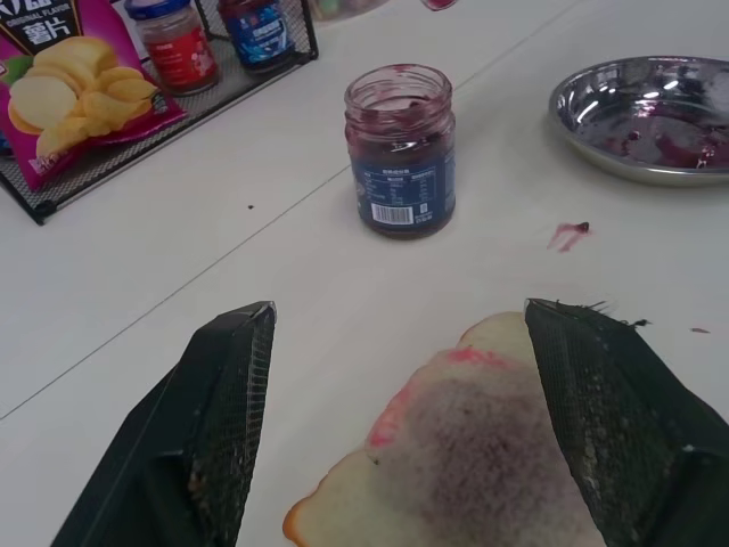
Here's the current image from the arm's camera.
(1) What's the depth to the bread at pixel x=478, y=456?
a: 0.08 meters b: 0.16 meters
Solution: b
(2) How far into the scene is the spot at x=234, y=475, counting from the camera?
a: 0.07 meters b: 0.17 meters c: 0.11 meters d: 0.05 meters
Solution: a
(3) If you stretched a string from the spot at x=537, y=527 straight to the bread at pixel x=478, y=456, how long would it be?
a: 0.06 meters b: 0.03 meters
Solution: b
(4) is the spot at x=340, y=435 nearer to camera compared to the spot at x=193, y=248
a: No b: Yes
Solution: b
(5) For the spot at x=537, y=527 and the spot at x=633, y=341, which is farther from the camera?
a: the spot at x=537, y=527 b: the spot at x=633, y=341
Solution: a
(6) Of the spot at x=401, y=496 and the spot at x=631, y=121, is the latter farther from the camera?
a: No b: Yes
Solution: b
